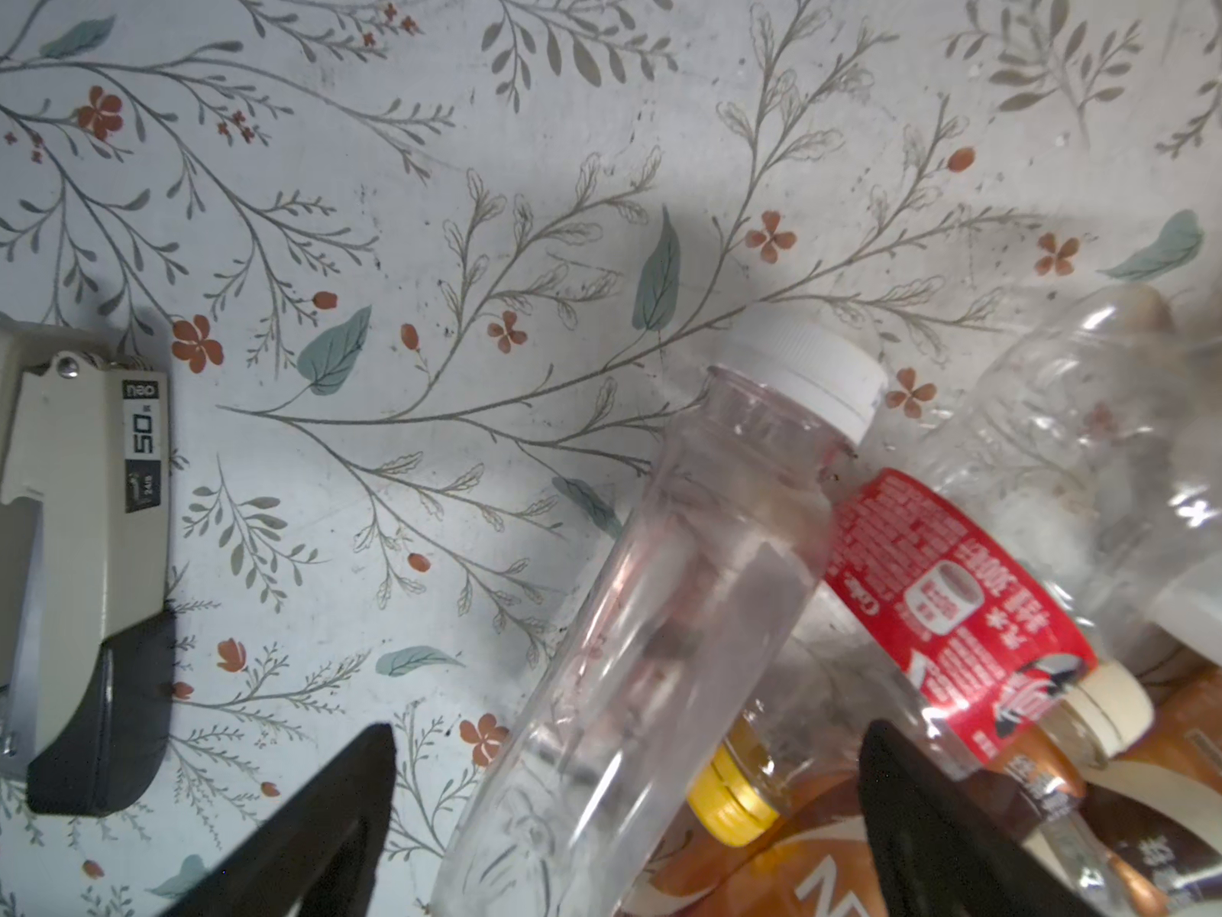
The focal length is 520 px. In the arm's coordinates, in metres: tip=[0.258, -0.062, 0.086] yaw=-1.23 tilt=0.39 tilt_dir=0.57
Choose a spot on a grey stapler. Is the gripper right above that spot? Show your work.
Grey stapler: pixel (36, 692)
Where the gripper would land: (641, 598)
Gap right in the image ≈ -0.199 m
Gap up in the image ≈ -0.027 m
Image right, in the arm's axes = (cos(yaw), sin(yaw)) = (cos(-1.23), sin(-1.23)) = (0.334, -0.942)
Image up, in the arm's axes = (-sin(yaw), cos(yaw)) = (0.942, 0.334)
Move = gap right · image right + gap up · image up = -0.199 · (0.334, -0.942) + (-0.027) · (0.942, 0.334) = (-0.092, 0.178) m
Goal = tip + move = (0.258, -0.062) + (-0.092, 0.178) = (0.166, 0.116) m
Length of the move = √((-0.092)² + 0.178²) = 0.200 m
Lined up (within 0.02 m)? 0.200 ≥ 0.02, so no
